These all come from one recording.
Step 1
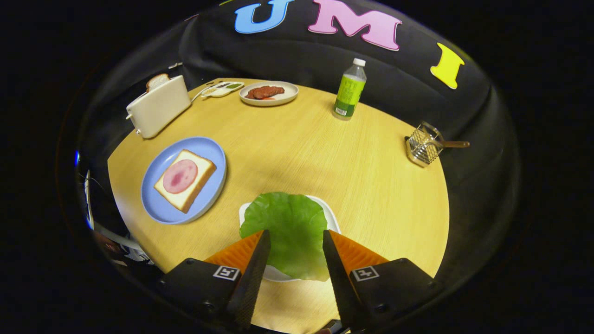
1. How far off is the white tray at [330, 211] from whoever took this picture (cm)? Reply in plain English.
The camera sees the white tray at [330, 211] at a depth of 22.5 cm.
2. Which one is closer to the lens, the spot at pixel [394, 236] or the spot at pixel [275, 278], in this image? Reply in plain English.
Comparing the spot at pixel [394, 236] with the spot at pixel [275, 278], the nearer to the camera is the spot at pixel [275, 278].
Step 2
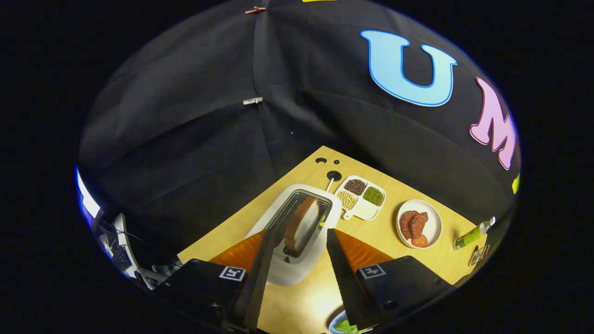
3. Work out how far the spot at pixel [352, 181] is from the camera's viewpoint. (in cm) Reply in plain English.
The camera is separated from the spot at pixel [352, 181] by 51.8 cm.
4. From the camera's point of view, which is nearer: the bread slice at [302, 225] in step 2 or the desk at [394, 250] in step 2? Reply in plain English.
Weighing the bread slice at [302, 225] in step 2 against the desk at [394, 250] in step 2 for camera distance, the nearer is the bread slice.
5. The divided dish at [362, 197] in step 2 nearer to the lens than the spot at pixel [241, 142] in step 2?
Yep
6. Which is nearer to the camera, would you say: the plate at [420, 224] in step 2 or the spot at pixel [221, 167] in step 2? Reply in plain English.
Of the two, the plate at [420, 224] in step 2 and the spot at pixel [221, 167] in step 2, the one nearest the camera is the plate at [420, 224] in step 2.
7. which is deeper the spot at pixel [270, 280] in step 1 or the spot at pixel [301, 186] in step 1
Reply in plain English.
Between the spot at pixel [301, 186] in step 1 and the spot at pixel [270, 280] in step 1, the one that lies farther from the camera is the spot at pixel [301, 186] in step 1.
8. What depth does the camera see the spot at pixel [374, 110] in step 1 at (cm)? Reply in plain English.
From where the picture was taken, the spot at pixel [374, 110] in step 1 is about 47.6 cm away.
